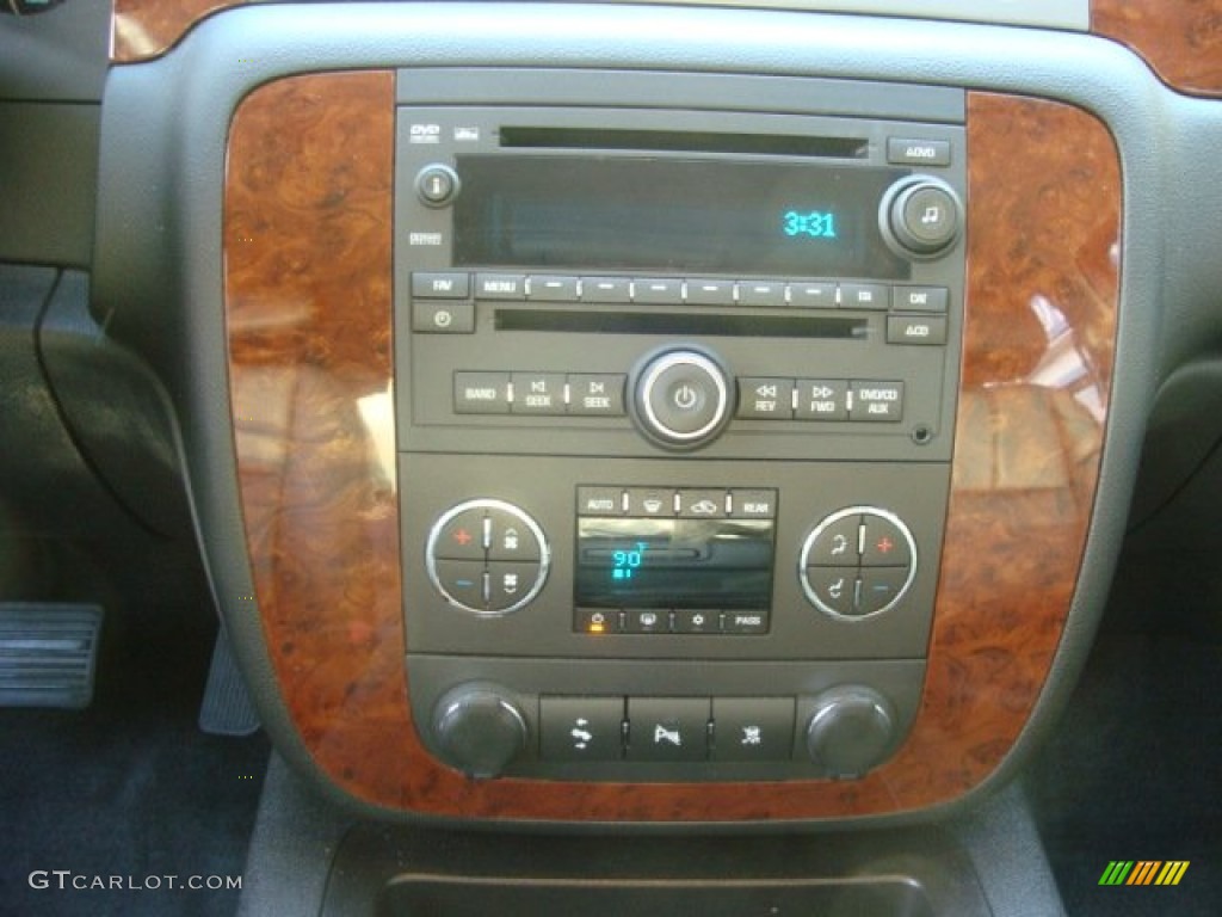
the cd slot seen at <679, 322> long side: 0.126 metres.
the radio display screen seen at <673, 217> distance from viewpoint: 0.750 metres.
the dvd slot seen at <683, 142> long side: 0.125 metres.
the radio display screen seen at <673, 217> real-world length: 0.142 metres.
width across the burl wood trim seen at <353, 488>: 0.299 metres.
